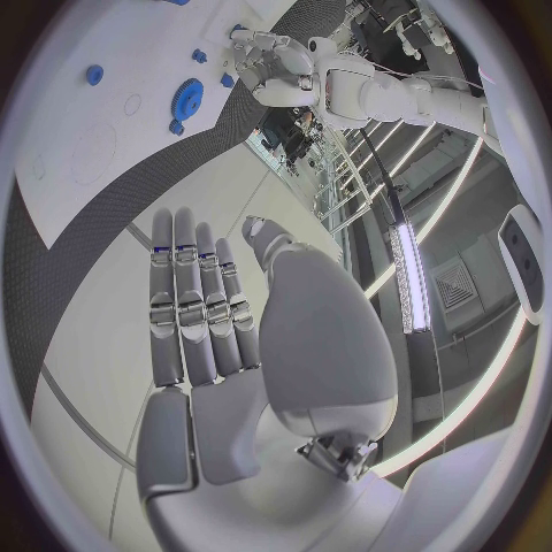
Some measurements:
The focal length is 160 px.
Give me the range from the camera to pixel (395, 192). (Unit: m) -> Roughly 0.551 metres.
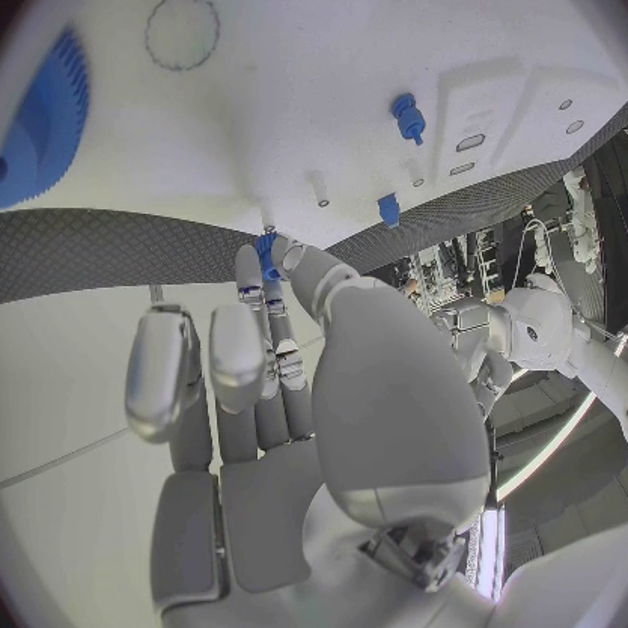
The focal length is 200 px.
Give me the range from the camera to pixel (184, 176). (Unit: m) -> Roughly 0.087 metres.
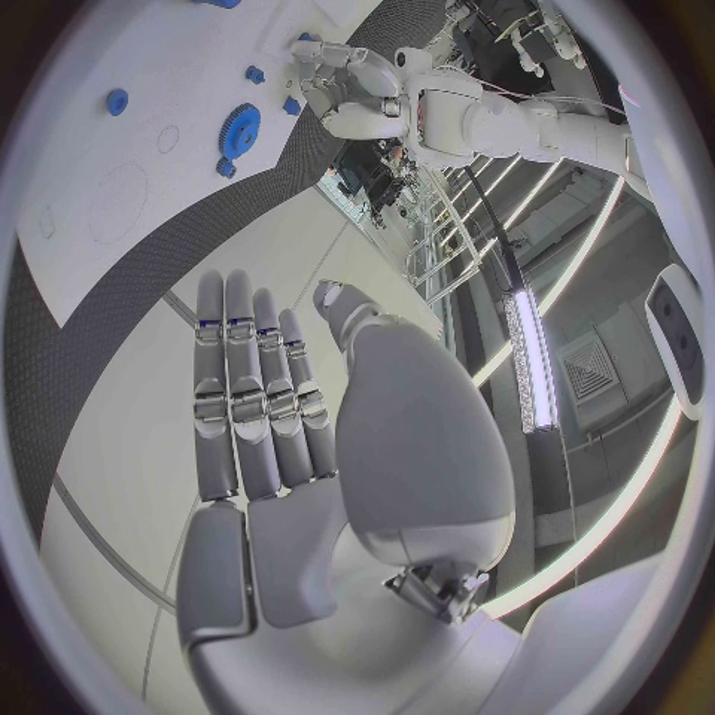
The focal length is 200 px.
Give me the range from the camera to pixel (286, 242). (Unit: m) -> Roughly 1.206 metres.
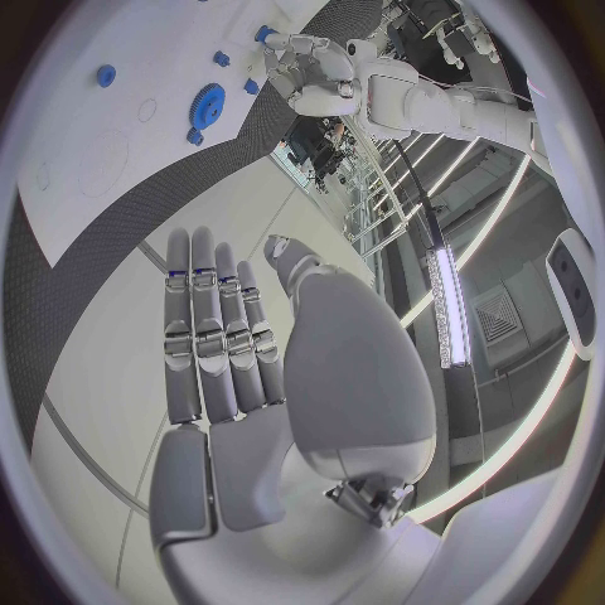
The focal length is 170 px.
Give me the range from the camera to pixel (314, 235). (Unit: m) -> Roughly 1.330 metres.
